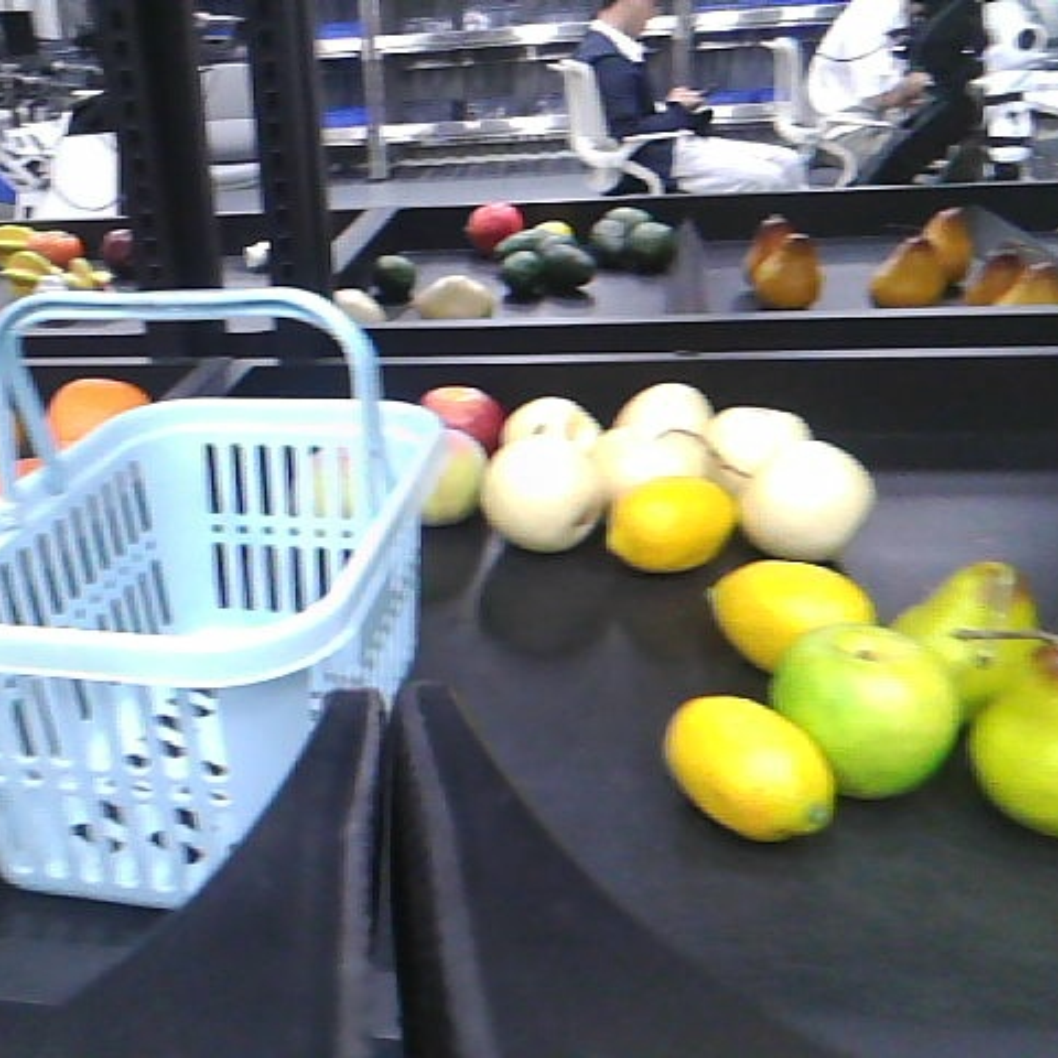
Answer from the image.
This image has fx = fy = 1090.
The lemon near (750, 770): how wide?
5.5 centimetres.
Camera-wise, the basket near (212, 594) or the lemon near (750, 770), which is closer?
The lemon.
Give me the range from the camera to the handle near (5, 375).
50.9 centimetres.
